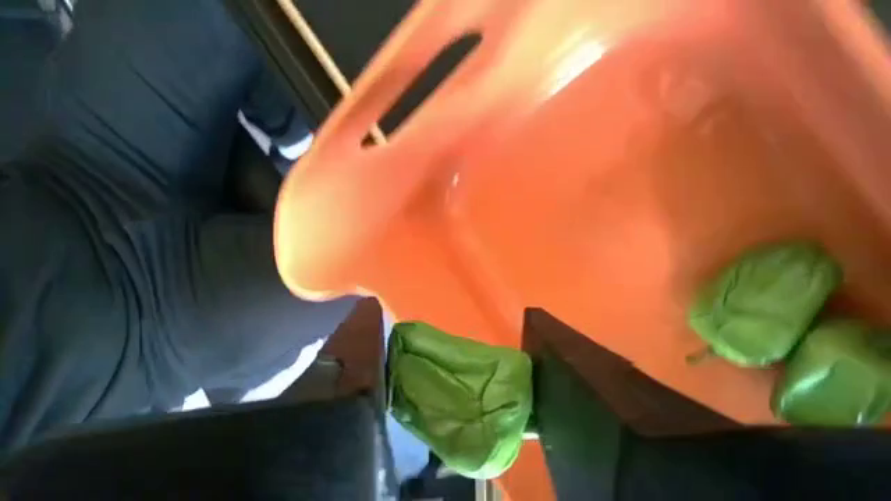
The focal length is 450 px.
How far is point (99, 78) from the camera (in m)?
0.46
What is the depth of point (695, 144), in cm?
14.1
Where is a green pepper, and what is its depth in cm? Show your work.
Position in the image: (756, 306)
Edge pixels: (714, 352), (819, 248)
Span in pixels = √((819 - 714)² + (352 - 248)²) = 148 px
Real span ≈ 4.5 cm
Depth = focal length × real span / span in pixels = 450 × 4.5 / 148 = 13.7 cm
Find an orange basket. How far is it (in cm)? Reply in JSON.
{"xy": [648, 134], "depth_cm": 14.8}
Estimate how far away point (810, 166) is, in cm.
12.7
